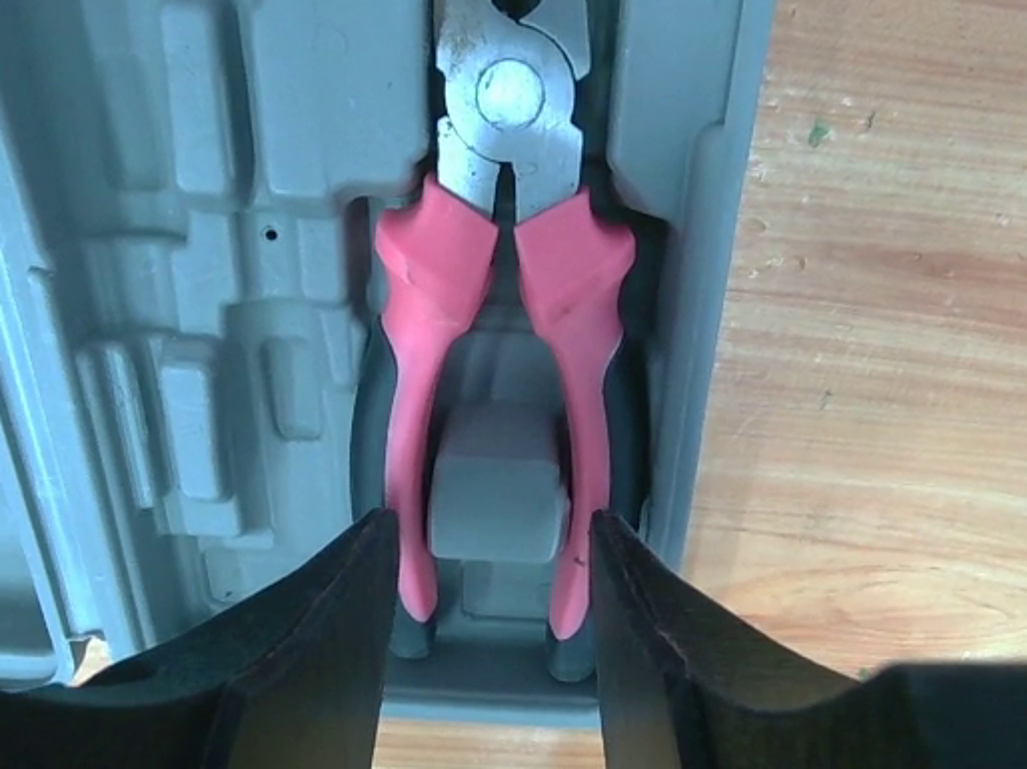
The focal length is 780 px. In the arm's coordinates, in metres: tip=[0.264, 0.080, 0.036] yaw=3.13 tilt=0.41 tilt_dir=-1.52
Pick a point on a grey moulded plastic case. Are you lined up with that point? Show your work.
Grey moulded plastic case: at (156, 148)
Going straight down, the gripper lands at: (494, 511)
Offset right in the picture ≈ -0.058 m
Offset up in the picture ≈ 0.067 m
Picture right, in the arm's axes = (cos(yaw), sin(yaw)) = (cos(3.13), sin(3.13)) = (-1.000, 0.012)
Picture up, in the arm's axes = (-sin(yaw), cos(yaw)) = (-0.012, -1.000)
Move = offset right × picture right + offset up × picture up = -0.058 × (-1.000, 0.012) + 0.067 × (-0.012, -1.000) = (0.057, -0.068) m
Goal = tip + move = (0.264, 0.080) + (0.057, -0.068) = (0.321, 0.012) m
Distance to move = √(0.057² + (-0.068)²) = 0.089 m
Lined up (within 0.02 m)? 0.089 ≥ 0.02, so no
